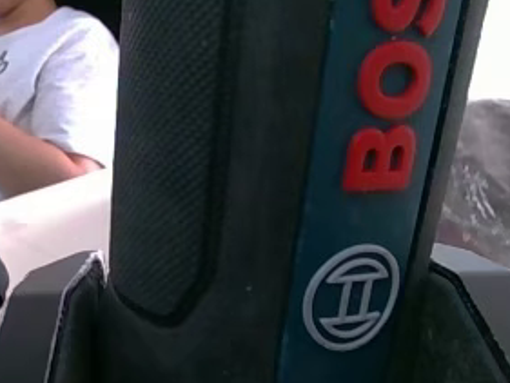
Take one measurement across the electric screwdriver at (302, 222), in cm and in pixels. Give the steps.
True size: about 3.3 cm
Edges: (112, 209), (433, 232)
Apparent size = sqrt((433 - 112)^2 + (232 - 209)^2) = 322 px
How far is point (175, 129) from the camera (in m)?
0.066
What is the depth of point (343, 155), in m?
0.063
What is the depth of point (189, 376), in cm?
7.2
